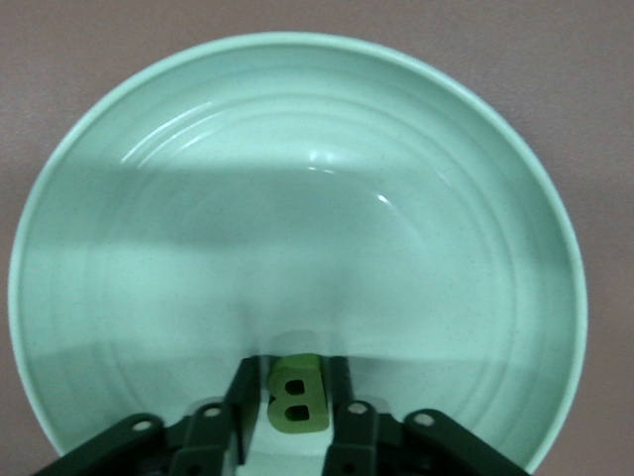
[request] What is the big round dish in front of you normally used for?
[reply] Serving or holding food
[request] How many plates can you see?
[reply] There is one plate.
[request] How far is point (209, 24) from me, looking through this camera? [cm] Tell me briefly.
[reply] The range from the camera to point (209, 24) is 13.6 centimetres.
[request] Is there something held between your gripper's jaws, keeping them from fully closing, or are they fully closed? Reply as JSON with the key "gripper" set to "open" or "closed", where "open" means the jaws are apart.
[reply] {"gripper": "open"}
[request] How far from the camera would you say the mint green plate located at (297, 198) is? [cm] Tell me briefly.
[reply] The distance between the lens and the mint green plate located at (297, 198) is 14.3 centimetres.
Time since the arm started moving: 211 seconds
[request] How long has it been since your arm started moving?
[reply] 211 seconds
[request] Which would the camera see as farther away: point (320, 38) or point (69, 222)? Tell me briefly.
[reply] Between point (320, 38) and point (69, 222), the more distant from the lens is point (69, 222).
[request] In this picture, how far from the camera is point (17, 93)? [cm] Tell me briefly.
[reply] In this image, the depth of point (17, 93) is roughly 14.3 centimetres.
